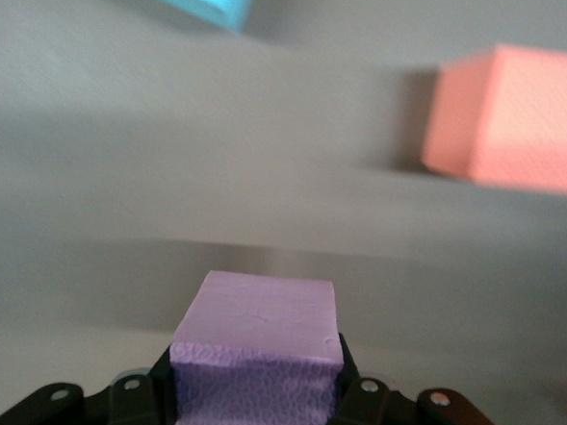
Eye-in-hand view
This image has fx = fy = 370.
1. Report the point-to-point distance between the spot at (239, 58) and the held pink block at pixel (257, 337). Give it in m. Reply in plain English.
0.159 m
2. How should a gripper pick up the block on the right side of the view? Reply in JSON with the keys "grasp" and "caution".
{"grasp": "Line the fingers up with two opposite flat sides and close them evenly.", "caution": "Use gentle force, since it may be soft, and avoid gripping it by a corner."}
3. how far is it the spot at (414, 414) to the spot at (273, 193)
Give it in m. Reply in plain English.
Close to 0.154 m.
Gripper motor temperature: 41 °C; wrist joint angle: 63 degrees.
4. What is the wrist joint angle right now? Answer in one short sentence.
The wrist joint angle is 63 degrees.
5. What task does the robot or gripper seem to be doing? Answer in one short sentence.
It seems to be picking up and moving colored blocks on a gray surface.
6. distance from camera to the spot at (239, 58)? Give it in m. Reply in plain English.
About 0.215 m.
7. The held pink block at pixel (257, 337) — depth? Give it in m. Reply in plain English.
Somewhere near 0.129 m.
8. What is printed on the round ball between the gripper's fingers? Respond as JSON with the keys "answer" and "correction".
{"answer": null, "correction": "The object between the fingers is a block with flat sides, not a round ball, and no print can be seen on it."}
